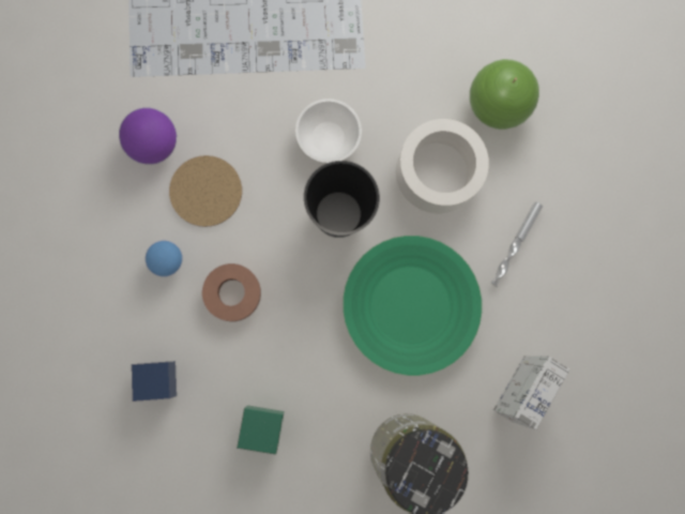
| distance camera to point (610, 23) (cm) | 88.7 |
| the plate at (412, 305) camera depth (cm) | 82.0 |
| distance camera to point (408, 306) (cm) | 81.9 |
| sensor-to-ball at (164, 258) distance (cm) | 77.7 |
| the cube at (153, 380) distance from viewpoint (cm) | 75.8 |
